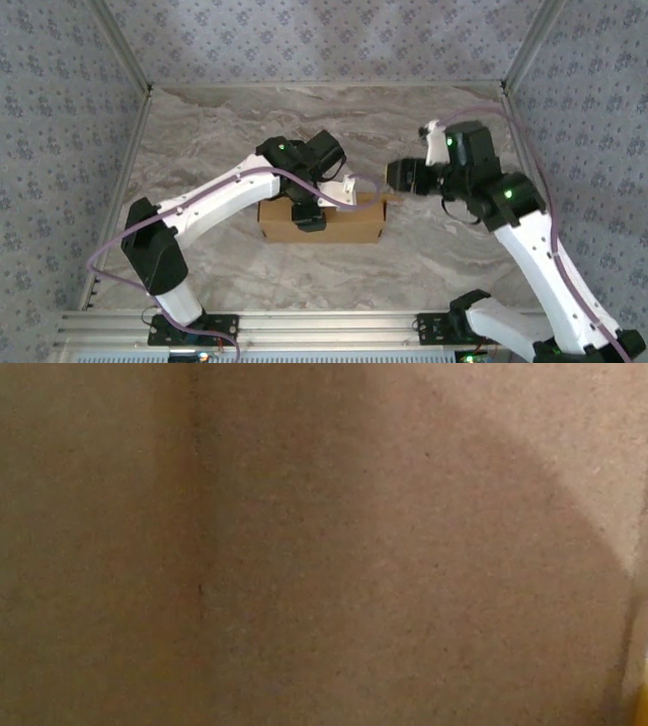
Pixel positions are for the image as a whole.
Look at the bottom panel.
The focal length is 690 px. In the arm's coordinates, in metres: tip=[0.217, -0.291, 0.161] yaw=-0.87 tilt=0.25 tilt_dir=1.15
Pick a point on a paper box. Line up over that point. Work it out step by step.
Paper box: at (421, 375)
Where the gripper would land: (421, 703)
Offset right in the image ~ 0.002 m
Offset up in the image ~ 0.046 m
Image right, in the arm's axes = (cos(yaw), sin(yaw)) = (cos(-0.87), sin(-0.87)) = (0.645, -0.764)
Image up, in the arm's axes = (-sin(yaw), cos(yaw)) = (0.764, 0.645)
Move = offset right * image right + offset up * image up = 0.002 * (0.645, -0.764) + 0.046 * (0.764, 0.645) = (0.036, 0.028) m
New position = tip + move = (0.217, -0.291) + (0.036, 0.028) = (0.253, -0.263) m
Distance to move = sqrt(0.036**2 + 0.028**2) = 0.046 m
Lined up to begin with (within 0.02 m)? 0.046 >= 0.02, so no
